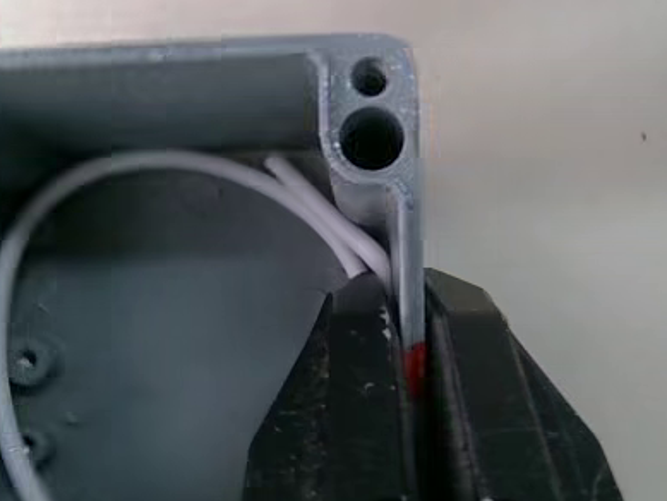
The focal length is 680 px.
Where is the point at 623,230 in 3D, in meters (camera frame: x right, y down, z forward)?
(0.053, -0.004, 0.122)

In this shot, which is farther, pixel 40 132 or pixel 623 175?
pixel 623 175

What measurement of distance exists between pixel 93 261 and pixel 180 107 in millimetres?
36

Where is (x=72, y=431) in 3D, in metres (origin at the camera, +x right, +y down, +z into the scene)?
(-0.043, 0.030, 0.111)

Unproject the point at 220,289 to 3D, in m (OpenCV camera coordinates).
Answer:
(-0.019, 0.006, 0.111)

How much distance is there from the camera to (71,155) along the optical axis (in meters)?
0.110

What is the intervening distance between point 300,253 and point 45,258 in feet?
0.142

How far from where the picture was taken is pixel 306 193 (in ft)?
0.343

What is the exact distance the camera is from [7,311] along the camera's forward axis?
10.8 cm

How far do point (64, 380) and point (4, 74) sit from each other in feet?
0.178

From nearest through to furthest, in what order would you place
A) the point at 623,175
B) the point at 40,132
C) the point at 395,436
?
the point at 395,436 < the point at 40,132 < the point at 623,175

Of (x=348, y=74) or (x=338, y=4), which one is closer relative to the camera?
(x=348, y=74)

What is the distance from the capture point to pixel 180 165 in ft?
0.354

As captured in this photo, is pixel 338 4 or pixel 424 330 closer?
pixel 424 330

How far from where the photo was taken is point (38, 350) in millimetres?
110

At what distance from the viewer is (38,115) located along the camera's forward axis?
0.091 m

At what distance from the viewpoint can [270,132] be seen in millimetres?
103

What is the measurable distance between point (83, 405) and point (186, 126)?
50mm

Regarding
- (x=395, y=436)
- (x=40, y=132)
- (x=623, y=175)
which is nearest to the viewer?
(x=395, y=436)

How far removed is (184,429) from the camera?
0.110 metres

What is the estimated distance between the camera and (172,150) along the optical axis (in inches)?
4.28

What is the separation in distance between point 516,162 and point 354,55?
57mm

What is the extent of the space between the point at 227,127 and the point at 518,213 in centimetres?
5.5
